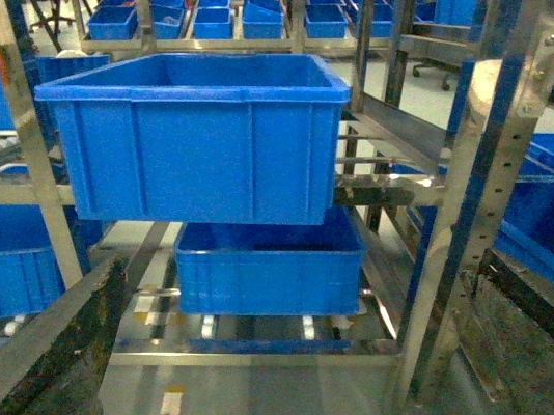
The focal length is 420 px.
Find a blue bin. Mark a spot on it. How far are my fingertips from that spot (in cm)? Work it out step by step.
Where the fingertips would meet: pixel (304, 270), depth ≈ 10.0 cm
Blue bin: pixel (222, 166), depth ≈ 48.7 cm
Forward = object depth − fingertip depth = 48.7 − 10.0 = 38.7 cm
Right of the fingertips ≈ -6.1 cm
Down from the fingertips ≈ -3.4 cm
Straight-line distance = √(forward² + right² + down²) = √(38.7² + (-6.1)² + (-3.4)²) = 39.3 cm
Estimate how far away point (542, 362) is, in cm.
8.2
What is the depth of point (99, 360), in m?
0.086
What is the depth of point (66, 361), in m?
0.074
